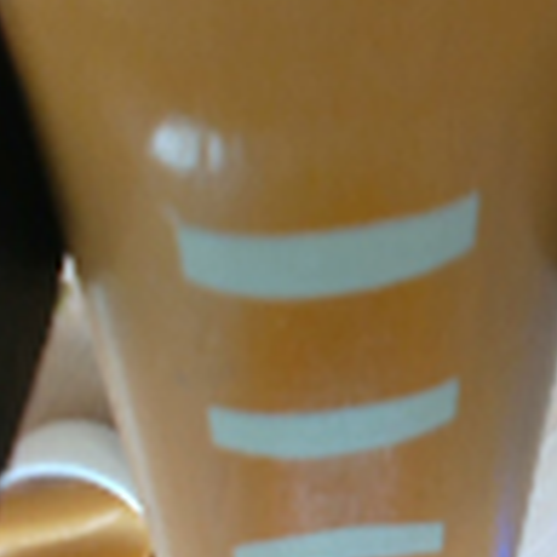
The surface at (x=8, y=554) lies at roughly 35.7 centimetres from the camera.
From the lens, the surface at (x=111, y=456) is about 35.1 centimetres away.
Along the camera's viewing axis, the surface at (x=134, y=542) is 35.4 centimetres out.
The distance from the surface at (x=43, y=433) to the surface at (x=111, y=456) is 3.5 centimetres.
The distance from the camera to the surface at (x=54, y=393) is 35.8 centimetres.
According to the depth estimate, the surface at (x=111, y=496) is 35.2 centimetres from the camera.
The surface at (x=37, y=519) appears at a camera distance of 35.6 centimetres.
